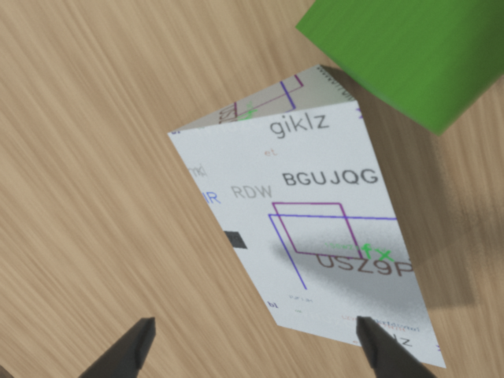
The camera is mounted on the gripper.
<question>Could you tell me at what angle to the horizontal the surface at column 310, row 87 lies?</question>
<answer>90 deg</answer>
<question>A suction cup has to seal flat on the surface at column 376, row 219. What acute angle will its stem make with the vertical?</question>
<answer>39 deg</answer>
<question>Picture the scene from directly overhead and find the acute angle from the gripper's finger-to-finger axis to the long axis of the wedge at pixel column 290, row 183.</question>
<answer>66 deg</answer>
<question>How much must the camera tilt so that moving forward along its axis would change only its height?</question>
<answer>27 deg</answer>
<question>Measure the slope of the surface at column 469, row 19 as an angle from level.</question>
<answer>90 deg</answer>
